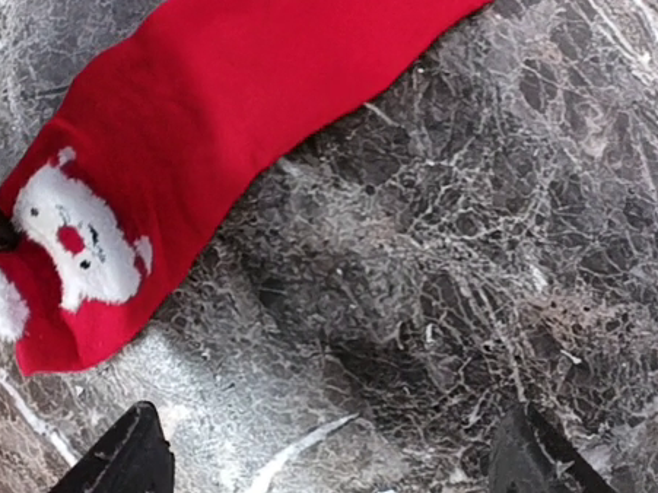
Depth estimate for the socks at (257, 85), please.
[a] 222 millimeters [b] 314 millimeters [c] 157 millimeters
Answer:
[c] 157 millimeters
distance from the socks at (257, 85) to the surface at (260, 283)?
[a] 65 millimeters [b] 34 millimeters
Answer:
[a] 65 millimeters
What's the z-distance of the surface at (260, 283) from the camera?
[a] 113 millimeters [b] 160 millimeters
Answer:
[b] 160 millimeters
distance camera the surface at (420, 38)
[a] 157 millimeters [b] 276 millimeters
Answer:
[a] 157 millimeters
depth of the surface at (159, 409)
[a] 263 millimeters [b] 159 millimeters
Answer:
[b] 159 millimeters
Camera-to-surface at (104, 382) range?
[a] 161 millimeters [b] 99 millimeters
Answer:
[a] 161 millimeters
